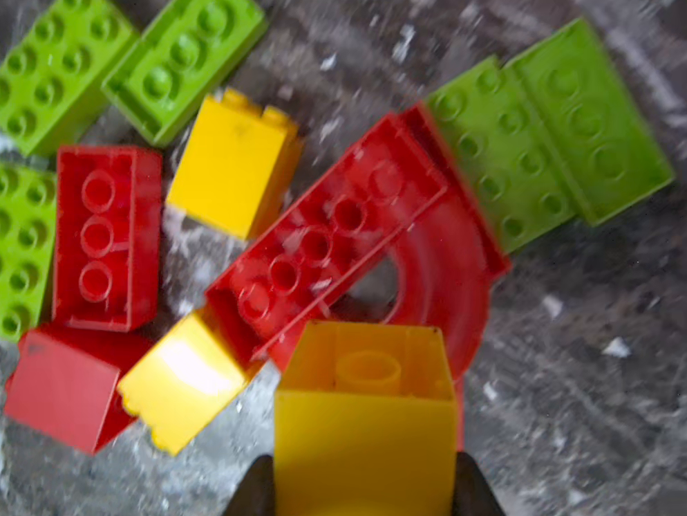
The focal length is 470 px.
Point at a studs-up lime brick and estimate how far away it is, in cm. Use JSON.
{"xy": [18, 224], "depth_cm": 18.3}
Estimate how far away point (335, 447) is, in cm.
7.9
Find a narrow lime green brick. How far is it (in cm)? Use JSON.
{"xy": [206, 28], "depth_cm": 18.7}
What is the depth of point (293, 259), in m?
0.167
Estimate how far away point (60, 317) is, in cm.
17.8
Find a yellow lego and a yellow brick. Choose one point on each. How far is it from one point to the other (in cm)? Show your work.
Yellow lego: pixel (363, 400), depth ≈ 7.9 cm
Yellow brick: pixel (189, 377), depth ≈ 16.4 cm
Gap across the image ≈ 6.5 cm
Depth gap = 16.4 - 7.9 = 8.5 cm
Straight-line distance = √(gap across the image² + depth gap²) = √(6.5² + 8.5²) = 10.7 cm
